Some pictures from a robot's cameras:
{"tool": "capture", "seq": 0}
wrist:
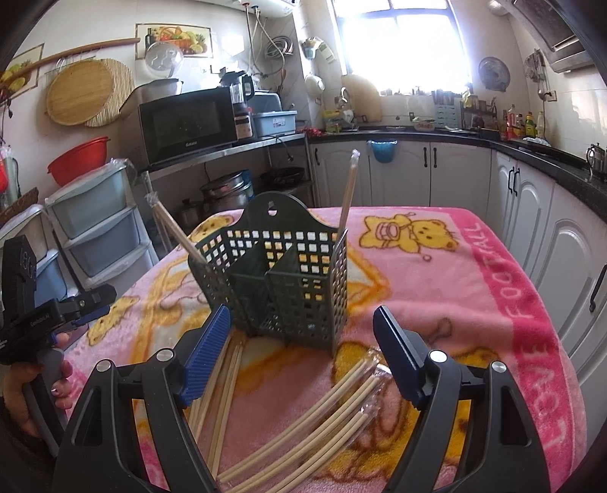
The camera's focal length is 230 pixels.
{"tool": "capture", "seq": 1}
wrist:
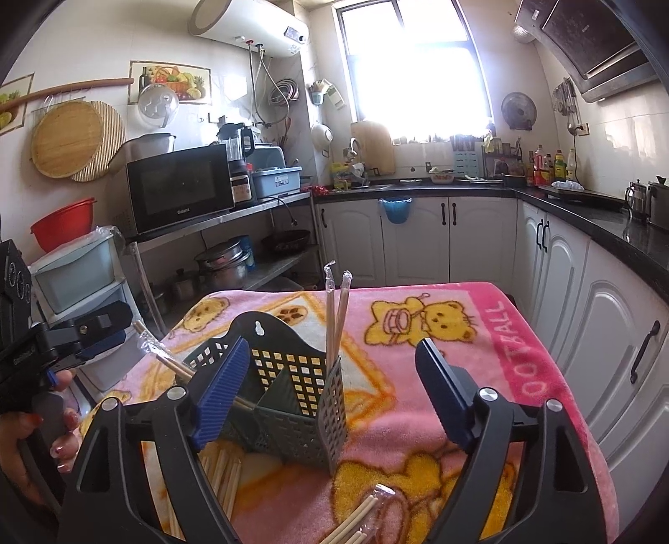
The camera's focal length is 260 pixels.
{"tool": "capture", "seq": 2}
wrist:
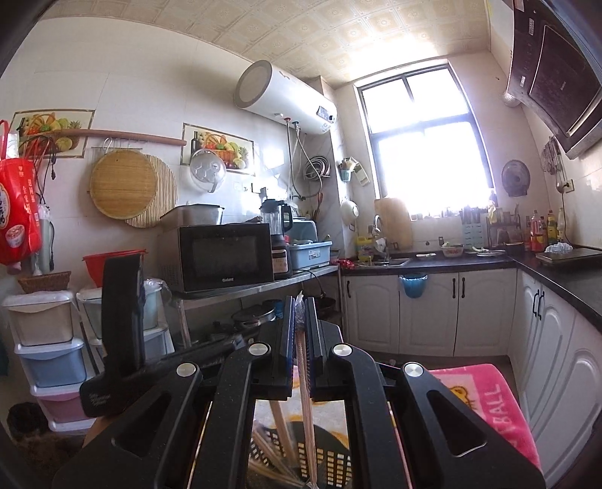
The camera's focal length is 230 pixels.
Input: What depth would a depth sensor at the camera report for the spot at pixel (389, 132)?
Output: 1988 mm
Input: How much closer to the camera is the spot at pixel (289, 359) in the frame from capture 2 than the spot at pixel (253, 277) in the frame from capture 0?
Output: 147 mm
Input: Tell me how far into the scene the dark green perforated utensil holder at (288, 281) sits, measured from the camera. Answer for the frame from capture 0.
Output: 210 mm
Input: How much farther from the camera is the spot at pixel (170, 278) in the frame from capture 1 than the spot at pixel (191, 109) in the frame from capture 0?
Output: 374 mm
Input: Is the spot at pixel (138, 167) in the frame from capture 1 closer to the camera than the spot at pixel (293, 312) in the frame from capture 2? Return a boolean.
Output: false
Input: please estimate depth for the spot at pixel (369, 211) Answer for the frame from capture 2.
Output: 2060 mm
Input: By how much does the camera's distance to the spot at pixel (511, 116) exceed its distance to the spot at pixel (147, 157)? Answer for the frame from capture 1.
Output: 583 mm
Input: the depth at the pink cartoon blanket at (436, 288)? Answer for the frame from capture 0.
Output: 296 mm
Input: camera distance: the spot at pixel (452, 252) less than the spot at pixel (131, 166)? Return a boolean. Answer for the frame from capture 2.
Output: false
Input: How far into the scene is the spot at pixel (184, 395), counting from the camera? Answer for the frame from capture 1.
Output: 71 mm
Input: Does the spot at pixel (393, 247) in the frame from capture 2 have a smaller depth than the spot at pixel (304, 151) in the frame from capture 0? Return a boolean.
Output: false
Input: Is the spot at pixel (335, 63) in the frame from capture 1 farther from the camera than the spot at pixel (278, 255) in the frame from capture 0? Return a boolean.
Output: true
